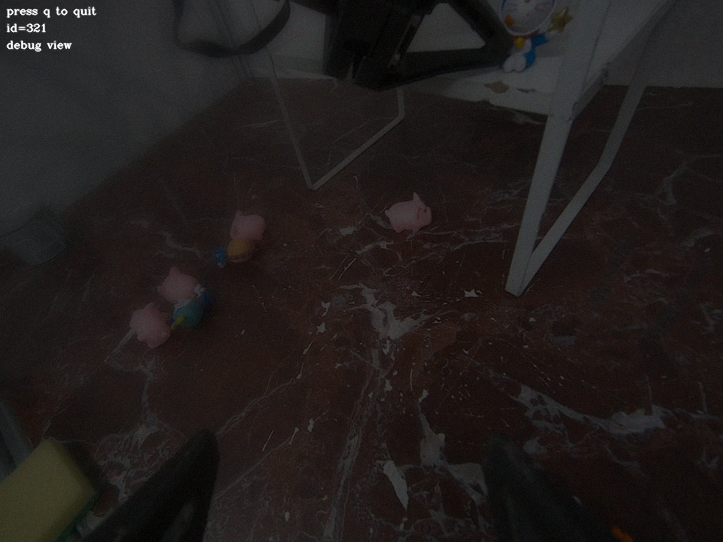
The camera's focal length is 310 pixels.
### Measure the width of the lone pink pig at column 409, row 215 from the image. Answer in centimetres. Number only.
4.3

